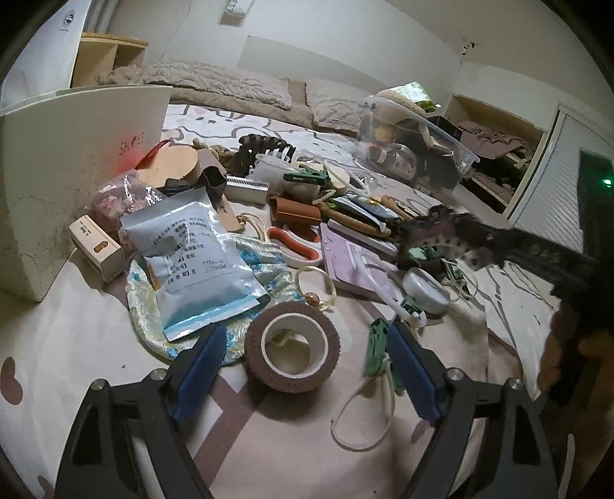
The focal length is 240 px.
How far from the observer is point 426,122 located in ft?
1.559

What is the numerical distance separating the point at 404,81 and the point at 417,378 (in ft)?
5.461

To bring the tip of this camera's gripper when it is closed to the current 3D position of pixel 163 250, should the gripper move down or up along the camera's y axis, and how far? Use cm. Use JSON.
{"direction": "up", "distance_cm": 4.2}

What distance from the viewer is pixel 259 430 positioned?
8.3cm

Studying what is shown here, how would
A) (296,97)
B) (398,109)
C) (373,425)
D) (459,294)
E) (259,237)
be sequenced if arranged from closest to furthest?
(373,425) < (259,237) < (459,294) < (398,109) < (296,97)

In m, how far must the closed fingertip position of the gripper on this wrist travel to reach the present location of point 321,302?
0.029

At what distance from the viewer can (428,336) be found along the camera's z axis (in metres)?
0.164

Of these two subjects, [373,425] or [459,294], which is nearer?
[373,425]

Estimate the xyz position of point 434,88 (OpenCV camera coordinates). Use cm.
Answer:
(89.7, -119.8, 109.8)

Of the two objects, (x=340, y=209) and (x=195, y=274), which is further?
(x=340, y=209)

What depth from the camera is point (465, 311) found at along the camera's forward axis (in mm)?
207

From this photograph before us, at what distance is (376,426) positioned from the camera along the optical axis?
0.320 ft

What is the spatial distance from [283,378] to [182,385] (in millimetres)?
42

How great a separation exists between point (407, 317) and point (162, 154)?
26.7 cm

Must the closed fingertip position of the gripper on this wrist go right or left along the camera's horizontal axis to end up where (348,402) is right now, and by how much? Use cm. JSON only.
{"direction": "right", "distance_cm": 2.3}

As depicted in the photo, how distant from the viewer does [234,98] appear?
0.681 m

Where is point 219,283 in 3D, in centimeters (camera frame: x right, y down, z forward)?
(-4.9, 1.2, 12.9)

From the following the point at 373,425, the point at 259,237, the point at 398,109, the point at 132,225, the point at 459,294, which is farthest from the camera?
the point at 398,109

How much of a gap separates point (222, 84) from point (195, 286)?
2.974 feet

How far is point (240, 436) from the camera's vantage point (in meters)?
0.078

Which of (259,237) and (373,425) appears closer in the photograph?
(373,425)

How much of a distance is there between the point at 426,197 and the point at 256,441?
68.5 cm

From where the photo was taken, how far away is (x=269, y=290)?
14.5 cm

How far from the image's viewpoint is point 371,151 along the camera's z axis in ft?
1.928

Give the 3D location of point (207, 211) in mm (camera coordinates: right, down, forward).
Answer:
(-69, -37, 156)

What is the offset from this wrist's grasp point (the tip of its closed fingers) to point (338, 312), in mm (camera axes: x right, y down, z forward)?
(24, -1, 28)

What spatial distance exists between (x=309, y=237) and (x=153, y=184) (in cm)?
15.5
